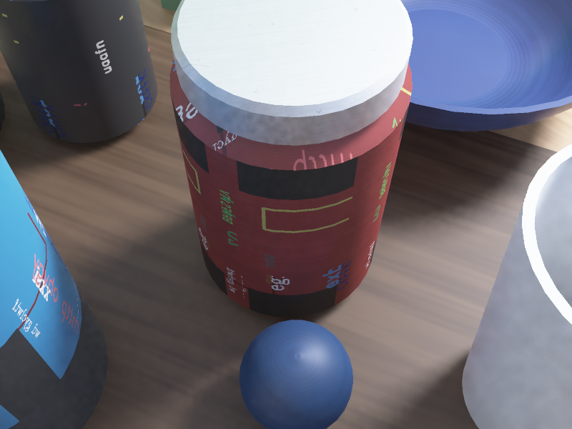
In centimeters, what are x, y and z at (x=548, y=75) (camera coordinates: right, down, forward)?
(13.1, -6.9, 32.2)

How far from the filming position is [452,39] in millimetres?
346

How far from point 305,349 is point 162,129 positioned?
0.491ft

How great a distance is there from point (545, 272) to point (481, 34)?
0.760 feet

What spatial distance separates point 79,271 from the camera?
0.272 metres

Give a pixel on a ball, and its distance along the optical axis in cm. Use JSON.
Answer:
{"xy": [296, 377], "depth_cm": 20.7}

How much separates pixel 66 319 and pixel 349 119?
0.108 metres

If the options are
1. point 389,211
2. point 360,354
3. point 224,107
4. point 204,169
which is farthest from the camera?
point 389,211

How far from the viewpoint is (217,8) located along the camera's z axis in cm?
18.1

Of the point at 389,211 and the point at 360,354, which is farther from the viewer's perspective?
the point at 389,211

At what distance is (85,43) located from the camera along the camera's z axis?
0.844 ft

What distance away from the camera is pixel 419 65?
335 millimetres

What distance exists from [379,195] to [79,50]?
0.137m

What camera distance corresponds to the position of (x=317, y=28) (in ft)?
0.581

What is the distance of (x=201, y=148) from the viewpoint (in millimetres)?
184

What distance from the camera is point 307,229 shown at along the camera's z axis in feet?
0.660

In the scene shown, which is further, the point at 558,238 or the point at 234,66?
the point at 558,238

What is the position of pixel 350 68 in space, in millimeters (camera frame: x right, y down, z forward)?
(17, -38, 169)
